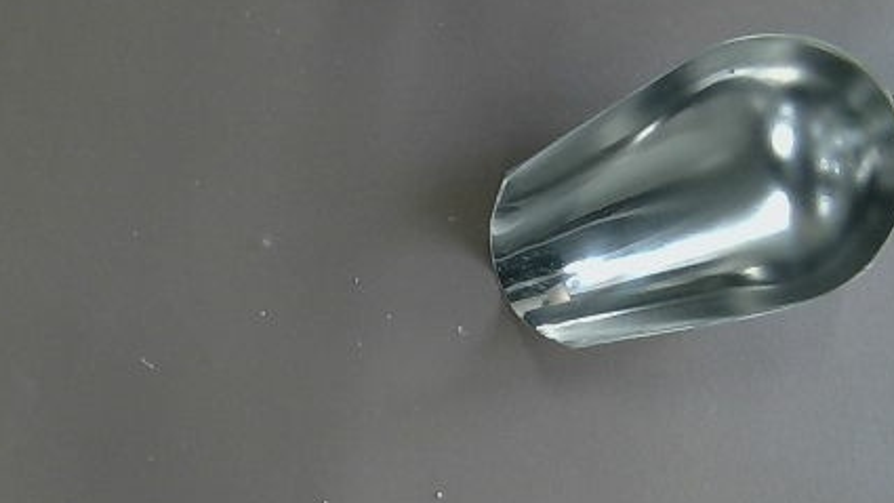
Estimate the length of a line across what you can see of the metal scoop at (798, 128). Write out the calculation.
True size ≈ 9.1 cm
Endpoints: (752, 36), (866, 263)
Size in the image = √((866 - 752)² + (263 - 36)²) = 254 px
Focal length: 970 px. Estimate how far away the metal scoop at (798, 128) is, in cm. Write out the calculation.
Distance from the camera = focal length · true size / size in the image = 970 · 9.1 / 254 = 34.8 cm
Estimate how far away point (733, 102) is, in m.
0.350
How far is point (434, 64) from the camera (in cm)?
38.2
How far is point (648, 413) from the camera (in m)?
0.374
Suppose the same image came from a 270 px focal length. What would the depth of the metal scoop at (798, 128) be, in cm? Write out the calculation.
Distance from the camera = focal length · true size / size in the image = 270 · 9.1 / 254 = 9.7 cm
